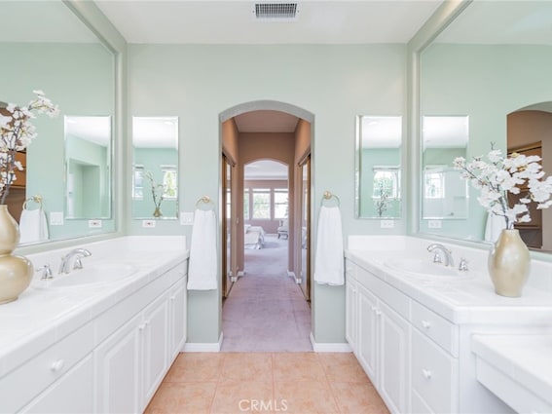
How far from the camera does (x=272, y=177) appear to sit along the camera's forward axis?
11.3 m

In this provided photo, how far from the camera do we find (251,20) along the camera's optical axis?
214cm

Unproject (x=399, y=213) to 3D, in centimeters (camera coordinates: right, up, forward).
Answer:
(107, -6, 252)

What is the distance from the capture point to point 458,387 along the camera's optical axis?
1.09 meters

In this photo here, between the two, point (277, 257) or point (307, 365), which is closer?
point (307, 365)

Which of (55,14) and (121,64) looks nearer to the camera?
(55,14)

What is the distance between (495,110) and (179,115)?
7.30ft

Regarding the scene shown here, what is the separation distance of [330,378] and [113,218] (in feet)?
6.85

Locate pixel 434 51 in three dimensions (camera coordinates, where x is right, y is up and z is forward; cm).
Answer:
(120, 118, 221)

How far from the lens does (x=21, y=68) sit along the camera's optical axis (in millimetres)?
1408

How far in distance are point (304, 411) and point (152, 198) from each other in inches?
76.4

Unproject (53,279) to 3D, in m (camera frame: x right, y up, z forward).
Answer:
(-1.15, -0.37, 1.42)

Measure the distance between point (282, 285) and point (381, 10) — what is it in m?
3.63

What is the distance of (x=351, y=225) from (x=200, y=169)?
1404 mm

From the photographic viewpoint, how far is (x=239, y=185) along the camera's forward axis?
5.22 metres

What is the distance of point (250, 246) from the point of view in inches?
330

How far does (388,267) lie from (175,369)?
174cm

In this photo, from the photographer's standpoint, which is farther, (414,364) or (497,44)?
(497,44)

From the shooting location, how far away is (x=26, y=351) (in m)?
0.76

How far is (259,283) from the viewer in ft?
14.9

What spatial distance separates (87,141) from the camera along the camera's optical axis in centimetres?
197

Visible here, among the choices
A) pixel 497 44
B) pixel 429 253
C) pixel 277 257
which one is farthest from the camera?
pixel 277 257

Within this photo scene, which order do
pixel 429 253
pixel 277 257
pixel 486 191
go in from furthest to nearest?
pixel 277 257, pixel 429 253, pixel 486 191
